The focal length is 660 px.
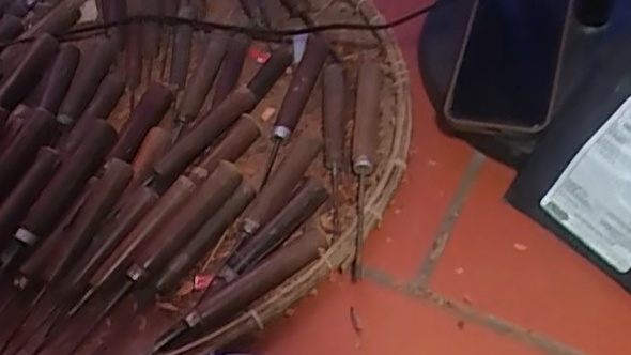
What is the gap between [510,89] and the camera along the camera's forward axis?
0.59 m

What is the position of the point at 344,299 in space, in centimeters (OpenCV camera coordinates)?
(2.1, 8.7, 46.5)

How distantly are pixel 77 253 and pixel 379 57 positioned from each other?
0.30 meters

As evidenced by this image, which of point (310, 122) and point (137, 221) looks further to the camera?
point (310, 122)

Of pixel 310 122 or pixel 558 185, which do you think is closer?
pixel 558 185

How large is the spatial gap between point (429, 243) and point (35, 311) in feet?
0.94

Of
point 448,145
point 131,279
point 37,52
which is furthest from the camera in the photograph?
point 37,52

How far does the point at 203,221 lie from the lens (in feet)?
1.60

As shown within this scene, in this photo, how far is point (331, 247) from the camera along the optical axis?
462mm

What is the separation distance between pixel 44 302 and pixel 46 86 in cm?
22.9

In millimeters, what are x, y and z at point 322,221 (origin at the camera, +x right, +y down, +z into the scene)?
(5, 33, 489)

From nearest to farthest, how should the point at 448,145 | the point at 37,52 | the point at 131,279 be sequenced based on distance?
the point at 131,279
the point at 448,145
the point at 37,52

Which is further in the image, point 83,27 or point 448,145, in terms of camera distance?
point 83,27

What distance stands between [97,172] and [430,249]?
261 millimetres

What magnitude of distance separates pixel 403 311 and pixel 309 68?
0.768 feet

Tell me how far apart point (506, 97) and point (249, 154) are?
237 mm

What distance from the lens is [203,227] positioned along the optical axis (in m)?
0.48

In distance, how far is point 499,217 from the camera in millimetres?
486

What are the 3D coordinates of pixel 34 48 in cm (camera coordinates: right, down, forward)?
(-25.7, -11.8, 60.1)

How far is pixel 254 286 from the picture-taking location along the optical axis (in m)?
0.46

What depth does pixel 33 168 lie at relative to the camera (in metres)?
0.51

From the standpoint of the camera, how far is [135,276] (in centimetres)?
45.8

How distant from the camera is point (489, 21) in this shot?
1.817 feet
